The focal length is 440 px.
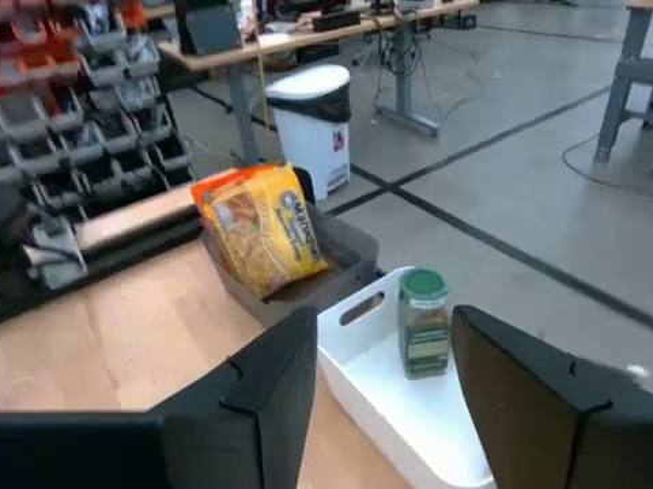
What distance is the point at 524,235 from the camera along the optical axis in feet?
6.498

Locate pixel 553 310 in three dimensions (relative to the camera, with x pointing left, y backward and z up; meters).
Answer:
(-0.840, -1.595, -0.245)

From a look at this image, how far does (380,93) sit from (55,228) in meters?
3.387

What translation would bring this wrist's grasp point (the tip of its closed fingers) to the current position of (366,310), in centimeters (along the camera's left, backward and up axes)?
(-2.9, -35.5, -5.0)

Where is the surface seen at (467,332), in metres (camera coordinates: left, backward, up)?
(-0.031, -0.095, -0.019)

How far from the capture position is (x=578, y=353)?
1426 mm

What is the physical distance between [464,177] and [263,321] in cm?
219.7

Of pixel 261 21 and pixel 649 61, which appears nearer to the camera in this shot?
pixel 649 61

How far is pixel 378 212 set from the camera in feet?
7.510

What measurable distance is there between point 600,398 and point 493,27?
6.065 m

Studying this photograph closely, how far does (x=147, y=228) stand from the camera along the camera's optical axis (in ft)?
2.276

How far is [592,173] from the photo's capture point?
7.704ft

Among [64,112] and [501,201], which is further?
[501,201]

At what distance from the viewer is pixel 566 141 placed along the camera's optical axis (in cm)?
268.0

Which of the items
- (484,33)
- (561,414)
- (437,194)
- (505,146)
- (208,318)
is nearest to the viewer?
(561,414)

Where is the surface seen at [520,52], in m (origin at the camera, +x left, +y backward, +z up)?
(-1.961, -4.367, 1.945)

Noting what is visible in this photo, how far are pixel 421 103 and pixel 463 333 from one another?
369.8cm

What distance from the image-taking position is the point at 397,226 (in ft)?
7.095

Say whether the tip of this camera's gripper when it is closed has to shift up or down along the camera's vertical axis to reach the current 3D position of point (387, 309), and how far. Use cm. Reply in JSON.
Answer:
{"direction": "down", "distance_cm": 4.8}

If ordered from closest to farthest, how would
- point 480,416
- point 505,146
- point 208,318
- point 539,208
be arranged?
1. point 480,416
2. point 208,318
3. point 539,208
4. point 505,146

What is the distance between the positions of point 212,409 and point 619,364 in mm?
1670

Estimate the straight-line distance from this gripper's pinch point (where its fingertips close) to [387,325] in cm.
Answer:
36.4

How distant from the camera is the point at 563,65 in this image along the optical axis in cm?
389.7

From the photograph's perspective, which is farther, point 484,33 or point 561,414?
point 484,33

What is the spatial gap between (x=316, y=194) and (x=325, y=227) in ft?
6.171

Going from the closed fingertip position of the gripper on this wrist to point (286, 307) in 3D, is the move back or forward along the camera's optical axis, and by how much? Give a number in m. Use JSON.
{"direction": "forward", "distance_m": 0.337}

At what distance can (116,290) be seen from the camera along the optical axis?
1.992ft
